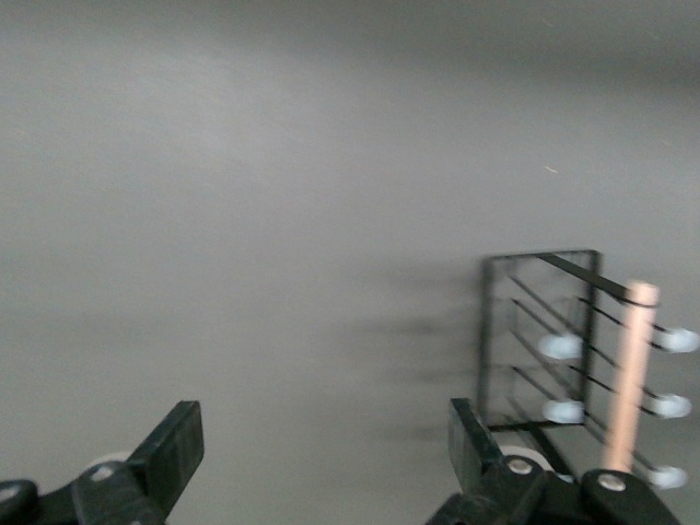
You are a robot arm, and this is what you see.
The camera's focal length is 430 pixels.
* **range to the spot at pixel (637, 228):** 49.7 cm
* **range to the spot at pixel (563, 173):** 48.1 cm
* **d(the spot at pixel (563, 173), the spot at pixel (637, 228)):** 11.4 cm
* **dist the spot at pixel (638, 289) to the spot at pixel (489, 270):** 23.5 cm
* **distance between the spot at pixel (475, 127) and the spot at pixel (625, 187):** 19.1 cm
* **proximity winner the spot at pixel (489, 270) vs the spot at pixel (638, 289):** the spot at pixel (638, 289)
